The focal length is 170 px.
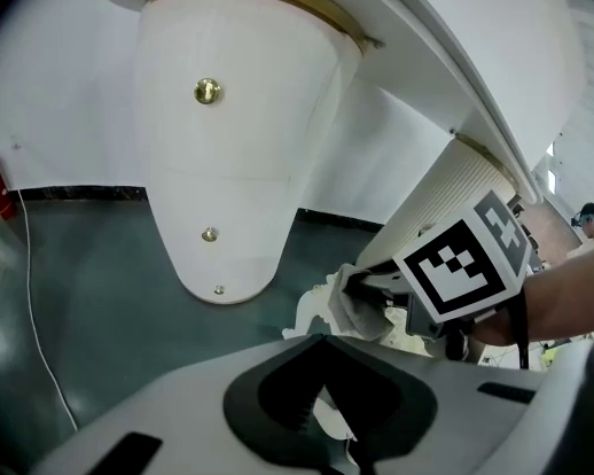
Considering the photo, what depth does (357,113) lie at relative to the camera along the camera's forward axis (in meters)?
0.599

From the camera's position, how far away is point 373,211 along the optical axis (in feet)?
3.324

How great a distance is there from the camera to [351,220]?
103.8 cm

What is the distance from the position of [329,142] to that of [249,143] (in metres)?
0.589

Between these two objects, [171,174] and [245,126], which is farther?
[171,174]

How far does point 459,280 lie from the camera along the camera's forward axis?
80 mm

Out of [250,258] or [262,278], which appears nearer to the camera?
[250,258]

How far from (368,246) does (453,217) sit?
0.730m

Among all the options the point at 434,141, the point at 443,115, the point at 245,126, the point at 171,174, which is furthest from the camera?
the point at 434,141

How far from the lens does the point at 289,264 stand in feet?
2.480

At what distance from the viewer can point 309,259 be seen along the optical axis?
2.631 ft

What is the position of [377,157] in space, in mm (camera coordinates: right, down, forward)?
(384, -399, 753)

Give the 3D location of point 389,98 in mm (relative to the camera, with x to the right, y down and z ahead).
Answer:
(356, -587, 547)

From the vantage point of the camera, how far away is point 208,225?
0.294 meters

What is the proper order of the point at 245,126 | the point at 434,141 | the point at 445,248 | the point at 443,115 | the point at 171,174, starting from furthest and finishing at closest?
the point at 434,141
the point at 443,115
the point at 171,174
the point at 245,126
the point at 445,248

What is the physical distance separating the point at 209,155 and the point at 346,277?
0.237 m

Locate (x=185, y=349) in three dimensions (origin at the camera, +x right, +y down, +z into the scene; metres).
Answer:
(-0.355, 0.333, 0.434)

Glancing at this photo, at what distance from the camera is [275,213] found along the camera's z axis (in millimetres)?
352

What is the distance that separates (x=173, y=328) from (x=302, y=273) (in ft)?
1.711

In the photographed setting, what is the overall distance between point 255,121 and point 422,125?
2.863 ft

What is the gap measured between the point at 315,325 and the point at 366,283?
18.44 inches

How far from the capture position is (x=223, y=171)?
23.3 centimetres

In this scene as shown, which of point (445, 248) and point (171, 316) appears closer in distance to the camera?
point (445, 248)
